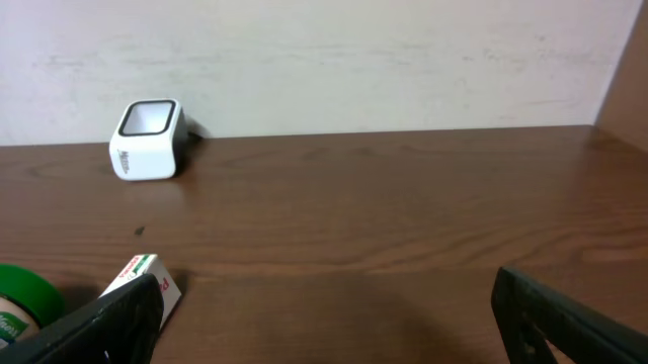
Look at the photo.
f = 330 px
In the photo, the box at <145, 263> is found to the left of the gripper.
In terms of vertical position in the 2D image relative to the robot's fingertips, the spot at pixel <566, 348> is further down.
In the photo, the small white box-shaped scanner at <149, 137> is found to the left of the gripper.
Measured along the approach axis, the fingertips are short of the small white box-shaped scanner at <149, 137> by 372 mm.
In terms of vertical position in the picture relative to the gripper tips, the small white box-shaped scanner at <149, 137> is further up.
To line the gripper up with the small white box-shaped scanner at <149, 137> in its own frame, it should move 245 mm to the left and 64 mm down.
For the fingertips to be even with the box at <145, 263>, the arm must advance 140 mm.
